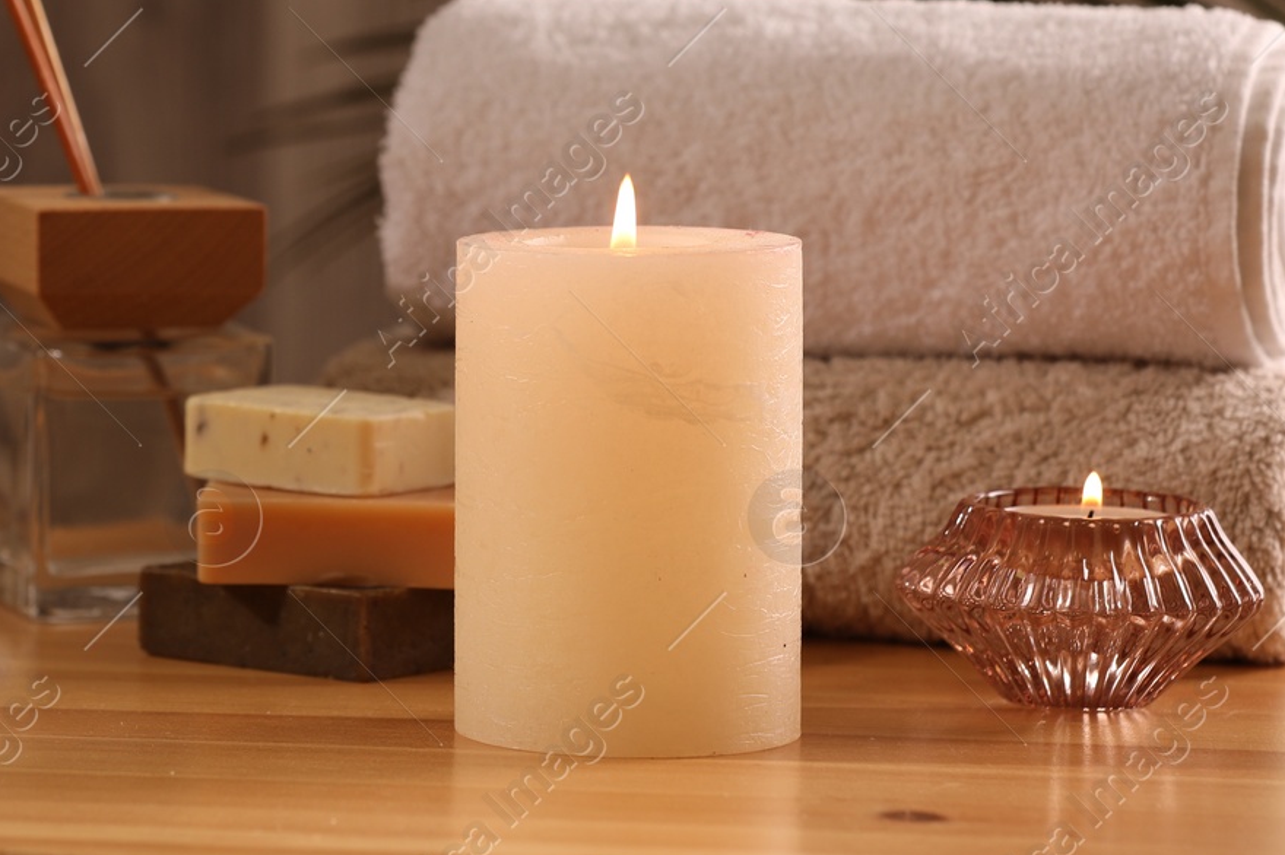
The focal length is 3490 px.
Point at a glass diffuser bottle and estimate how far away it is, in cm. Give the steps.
Location: (97, 382)
Endpoints: (37, 616), (149, 191)
Apparent size = sqrt((149 - 37)**2 + (616 - 191)**2) = 440 px
Real size ~ 10.0 cm
Distance = focal length * real size / apparent size = 3490 * 10.0 / 440 = 79.3 cm
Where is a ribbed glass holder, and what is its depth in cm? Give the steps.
Location: (1081, 596)
Endpoints: (898, 585), (1263, 596)
Apparent size = sqrt((1263 - 898)**2 + (596 - 585)**2) = 365 px
Real size ~ 7.3 cm
Distance = focal length * real size / apparent size = 3490 * 7.3 / 365 = 69.8 cm
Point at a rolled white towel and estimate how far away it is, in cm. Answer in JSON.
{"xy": [901, 159], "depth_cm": 77.8}
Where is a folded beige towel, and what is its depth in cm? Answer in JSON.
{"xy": [1120, 420], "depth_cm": 75.6}
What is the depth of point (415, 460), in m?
0.731
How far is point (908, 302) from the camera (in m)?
0.785
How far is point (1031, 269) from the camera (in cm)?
76.7
